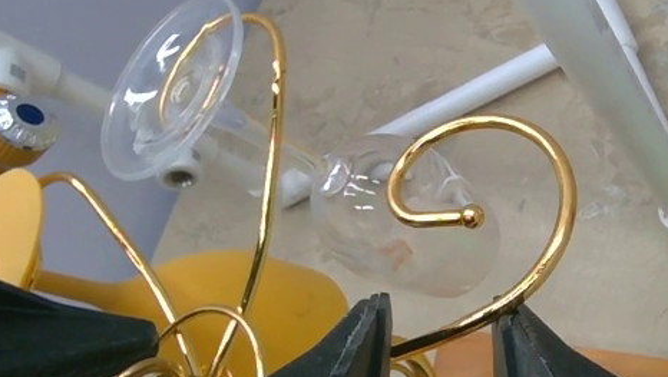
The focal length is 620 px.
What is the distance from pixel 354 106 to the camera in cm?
68.0

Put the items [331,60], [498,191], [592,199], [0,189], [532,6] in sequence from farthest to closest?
1. [331,60]
2. [498,191]
3. [592,199]
4. [0,189]
5. [532,6]

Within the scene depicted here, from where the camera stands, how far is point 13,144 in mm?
392

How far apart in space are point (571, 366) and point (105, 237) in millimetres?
767

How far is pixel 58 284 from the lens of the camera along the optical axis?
0.883 feet

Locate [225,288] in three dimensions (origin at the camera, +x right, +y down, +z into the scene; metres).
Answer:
(-0.047, 0.046, 0.297)

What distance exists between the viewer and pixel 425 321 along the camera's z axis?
52.2 centimetres

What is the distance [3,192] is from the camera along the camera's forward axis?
262mm

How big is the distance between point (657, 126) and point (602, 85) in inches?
2.27

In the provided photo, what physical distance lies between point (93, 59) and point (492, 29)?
1.500 ft

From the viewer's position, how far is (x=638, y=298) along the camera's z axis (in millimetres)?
413

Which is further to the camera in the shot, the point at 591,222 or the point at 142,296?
the point at 591,222

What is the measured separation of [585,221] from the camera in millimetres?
461

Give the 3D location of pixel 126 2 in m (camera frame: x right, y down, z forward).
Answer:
(-0.238, -0.220, 0.786)

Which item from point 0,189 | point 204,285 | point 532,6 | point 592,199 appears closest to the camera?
point 532,6

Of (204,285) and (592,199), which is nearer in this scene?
(204,285)

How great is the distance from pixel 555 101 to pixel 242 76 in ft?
1.47

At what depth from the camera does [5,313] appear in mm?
191

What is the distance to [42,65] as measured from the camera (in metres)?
0.49

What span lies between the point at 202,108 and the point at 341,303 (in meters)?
0.17

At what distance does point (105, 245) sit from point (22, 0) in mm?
281

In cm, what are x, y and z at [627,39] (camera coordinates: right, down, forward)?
(23.5, -12.1, 46.7)

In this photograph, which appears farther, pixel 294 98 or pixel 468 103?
pixel 294 98
